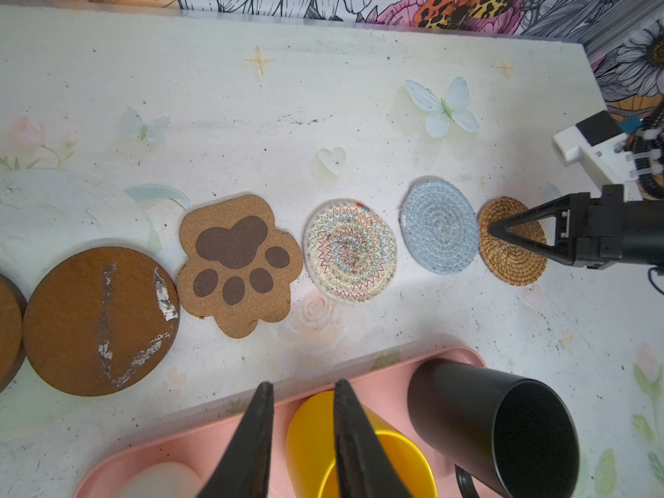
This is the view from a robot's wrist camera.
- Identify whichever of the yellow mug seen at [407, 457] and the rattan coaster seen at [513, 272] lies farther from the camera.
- the rattan coaster
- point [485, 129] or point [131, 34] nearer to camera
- point [131, 34]
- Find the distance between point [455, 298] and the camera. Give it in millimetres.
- 341 mm
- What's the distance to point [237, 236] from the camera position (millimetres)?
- 261 mm
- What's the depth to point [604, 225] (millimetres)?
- 278 mm
